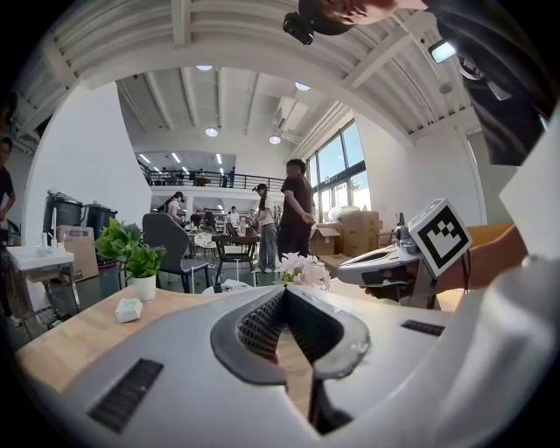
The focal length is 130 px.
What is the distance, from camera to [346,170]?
406.4cm

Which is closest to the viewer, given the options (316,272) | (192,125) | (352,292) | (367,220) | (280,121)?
(316,272)

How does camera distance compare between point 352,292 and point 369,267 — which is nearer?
point 369,267

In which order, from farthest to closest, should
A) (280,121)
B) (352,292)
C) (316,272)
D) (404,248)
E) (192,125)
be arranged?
1. (192,125)
2. (280,121)
3. (352,292)
4. (316,272)
5. (404,248)

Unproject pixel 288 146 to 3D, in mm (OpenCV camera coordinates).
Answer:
(342, -4256, 6937)

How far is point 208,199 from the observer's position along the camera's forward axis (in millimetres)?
5857

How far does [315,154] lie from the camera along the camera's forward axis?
5.793 meters

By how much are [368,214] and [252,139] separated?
6690 millimetres

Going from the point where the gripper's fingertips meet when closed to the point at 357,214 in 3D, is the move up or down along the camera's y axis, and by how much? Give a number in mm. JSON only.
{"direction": "up", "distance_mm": 170}

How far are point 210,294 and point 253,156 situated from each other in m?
7.106

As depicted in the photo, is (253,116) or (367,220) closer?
(367,220)

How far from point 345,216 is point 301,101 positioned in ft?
14.886

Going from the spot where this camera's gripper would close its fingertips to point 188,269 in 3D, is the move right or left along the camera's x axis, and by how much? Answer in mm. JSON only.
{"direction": "left", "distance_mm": 681}

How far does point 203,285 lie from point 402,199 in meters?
3.839

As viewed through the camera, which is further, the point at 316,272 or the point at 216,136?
the point at 216,136

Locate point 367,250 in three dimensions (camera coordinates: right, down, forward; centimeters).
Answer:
(143.5, 49.5, 196.9)

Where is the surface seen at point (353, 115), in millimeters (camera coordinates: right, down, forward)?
(2373, -3543, 3427)

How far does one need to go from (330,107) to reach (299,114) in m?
1.165

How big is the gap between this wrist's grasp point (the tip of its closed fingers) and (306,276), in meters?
0.303

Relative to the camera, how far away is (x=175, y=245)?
2.421 ft

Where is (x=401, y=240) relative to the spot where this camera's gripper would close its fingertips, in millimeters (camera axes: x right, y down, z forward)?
(172, -25, 50)

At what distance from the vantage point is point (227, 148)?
5.888 meters

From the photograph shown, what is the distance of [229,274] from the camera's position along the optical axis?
208.2 centimetres

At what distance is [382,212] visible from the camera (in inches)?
102.60

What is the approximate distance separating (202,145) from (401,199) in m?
7.830

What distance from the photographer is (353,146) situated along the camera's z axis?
12.097ft

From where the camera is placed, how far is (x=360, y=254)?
6.618 ft
